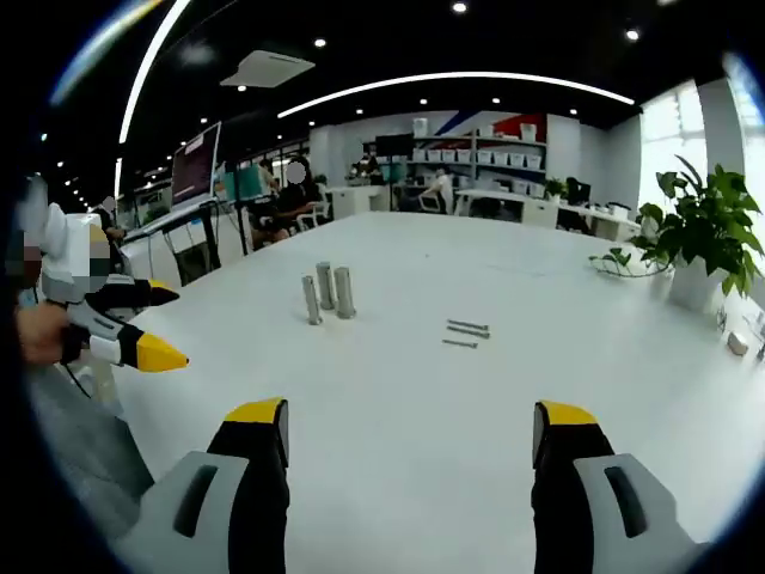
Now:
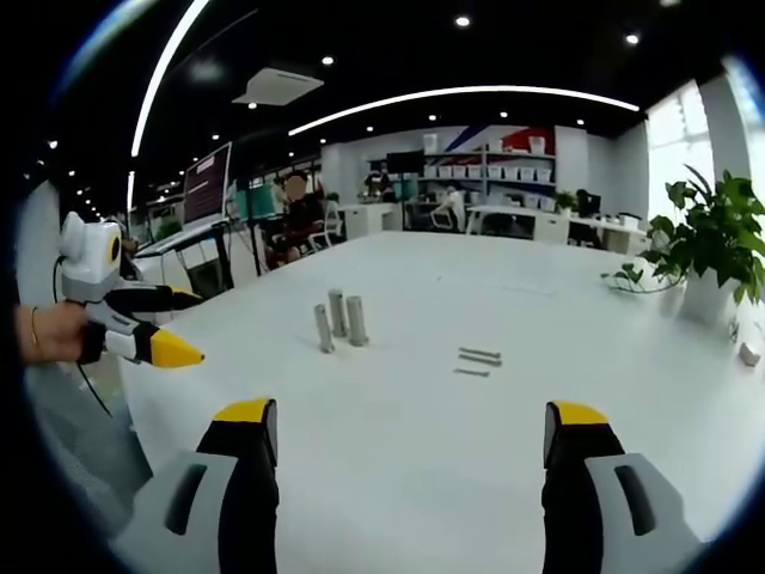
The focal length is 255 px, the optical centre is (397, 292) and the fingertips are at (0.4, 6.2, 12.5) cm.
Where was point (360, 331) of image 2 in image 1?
[348, 303]
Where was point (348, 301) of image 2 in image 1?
[336, 273]
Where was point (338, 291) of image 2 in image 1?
[326, 263]
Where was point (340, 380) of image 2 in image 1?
[328, 352]
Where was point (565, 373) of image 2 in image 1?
[553, 349]
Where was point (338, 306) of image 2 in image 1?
[326, 278]
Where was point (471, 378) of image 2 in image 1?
[459, 350]
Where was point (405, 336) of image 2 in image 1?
[393, 309]
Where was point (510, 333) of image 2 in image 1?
[498, 309]
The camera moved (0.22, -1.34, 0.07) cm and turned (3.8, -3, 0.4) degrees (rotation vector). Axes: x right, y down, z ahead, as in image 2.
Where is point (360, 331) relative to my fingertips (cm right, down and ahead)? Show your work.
In image 1: (348, 303)
Lens distortion: small
Corrected for the turn = (348, 303) rotated by (-3.8, 3, -0.4) degrees = (362, 320)
Disparity in y = 320 − 331 = -11 px
Pixels from centre = 320 − 292 = 28 px
Depth = (focal length × move down − pixels from centre × move ahead) / disparity = (255 × (-1.34) − 28 × 0.07) / (-11) = (-341.7 − 1.96) / (-11) = -343.66 / (-11) = 31.2 cm
Right of the camera ≈ -4.7 cm
Down from the camera ≈ 4.9 cm
From the fingertips = (right, down, depth) − fingertips = (-4.7, 4.9, 31.2) − (0.4, 6.2, 12.5) = (-5.1, -1.3, 18.7) cm
Is that point where the fingertips would close? no
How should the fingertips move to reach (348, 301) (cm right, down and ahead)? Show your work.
In image 1: (336, 273)
Lens distortion: small
Corrected for the turn = (336, 273) rotated by (-3.8, 3, -0.4) degrees = (350, 290)
Disparity in y = 290 − 301 = -11 px
Pixels from centre = 290 − 292 = -2 px
Depth = (focal length × move down − pixels from centre × move ahead) / disparity = (255 × (-1.34) − (-2) × 0.07) / (-11) = (-341.7 − (-0.14)) / (-11) = -341.56 / (-11) = 31.1 cm
Right of the camera ≈ -6.1 cm
Down from the camera ≈ 1.2 cm
From the fingertips = (right, down, depth) − fingertips = (-6.1, 1.2, 31.1) − (0.4, 6.2, 12.5) = (-6.5, -5.0, 18.6) cm
Is that point where the fingertips would close? no
